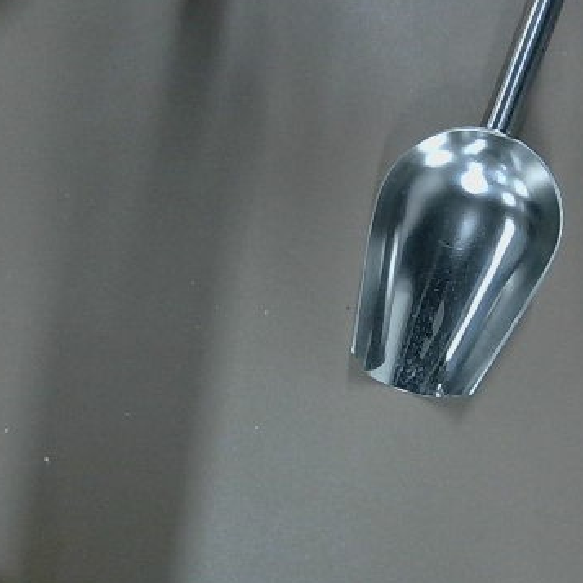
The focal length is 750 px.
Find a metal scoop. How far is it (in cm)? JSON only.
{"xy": [466, 224], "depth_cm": 39.9}
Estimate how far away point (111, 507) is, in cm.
41.1
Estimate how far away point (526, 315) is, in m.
0.428
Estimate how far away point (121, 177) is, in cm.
41.4
